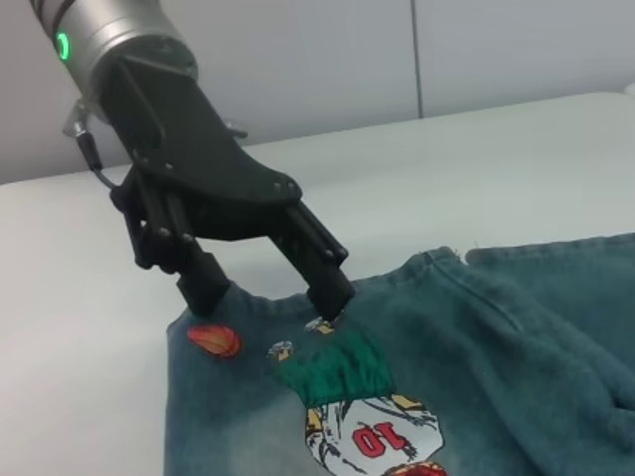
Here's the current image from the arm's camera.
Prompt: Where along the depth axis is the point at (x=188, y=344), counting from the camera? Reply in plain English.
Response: By my estimate, the point at (x=188, y=344) is 52.5cm from the camera.

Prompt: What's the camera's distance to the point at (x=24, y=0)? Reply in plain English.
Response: The distance between the lens and the point at (x=24, y=0) is 79.0cm.

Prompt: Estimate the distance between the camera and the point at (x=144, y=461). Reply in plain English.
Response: By my estimate, the point at (x=144, y=461) is 43.6cm from the camera.

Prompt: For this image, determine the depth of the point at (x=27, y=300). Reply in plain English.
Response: In camera coordinates, the point at (x=27, y=300) has a depth of 61.3cm.

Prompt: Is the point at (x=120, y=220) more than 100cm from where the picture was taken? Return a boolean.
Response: false

